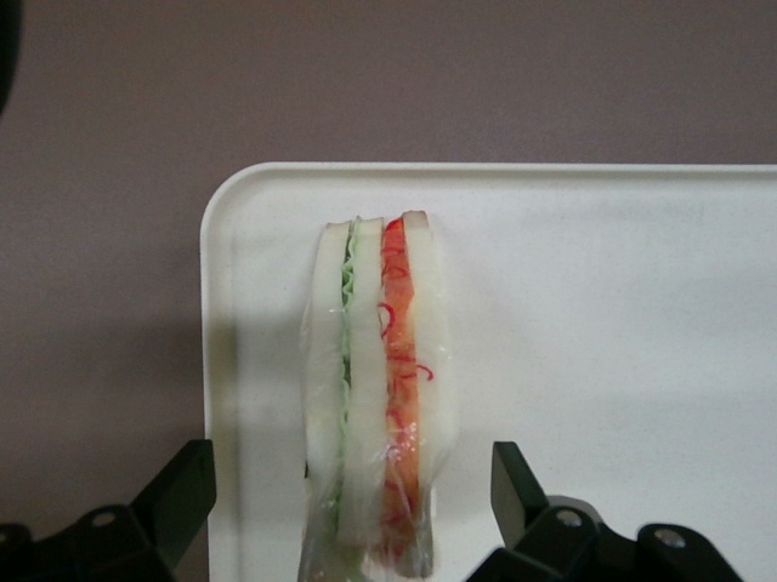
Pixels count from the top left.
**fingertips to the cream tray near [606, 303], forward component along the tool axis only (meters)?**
0.069 m

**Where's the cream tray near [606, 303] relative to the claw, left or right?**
right

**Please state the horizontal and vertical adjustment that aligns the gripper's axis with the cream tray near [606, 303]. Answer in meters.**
0.116 m to the right / 0.038 m up

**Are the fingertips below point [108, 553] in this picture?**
no

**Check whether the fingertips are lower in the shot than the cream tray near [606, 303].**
yes

